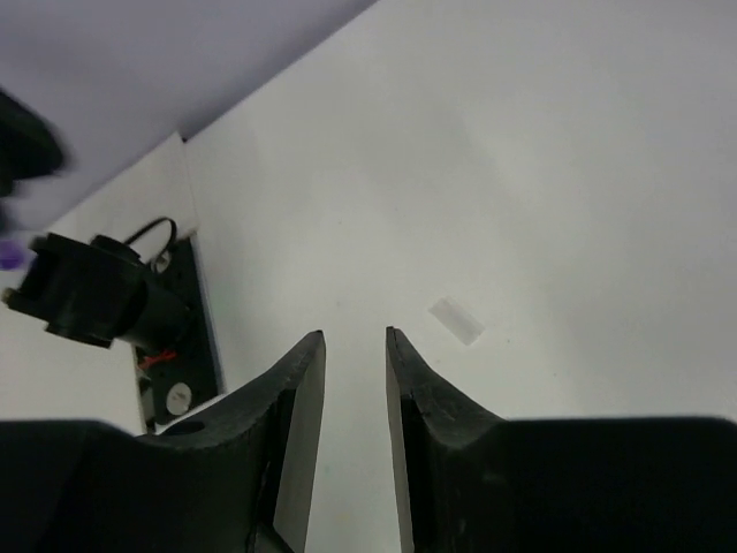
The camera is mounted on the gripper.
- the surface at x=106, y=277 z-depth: 0.372 metres.
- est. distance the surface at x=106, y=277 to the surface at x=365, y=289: 0.215 metres.
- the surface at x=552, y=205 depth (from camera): 0.352 metres.
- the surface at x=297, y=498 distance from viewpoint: 0.099 metres.
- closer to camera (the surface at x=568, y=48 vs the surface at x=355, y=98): The surface at x=568, y=48.
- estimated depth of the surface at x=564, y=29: 0.412 metres.
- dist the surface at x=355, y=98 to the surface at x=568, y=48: 0.218 metres.
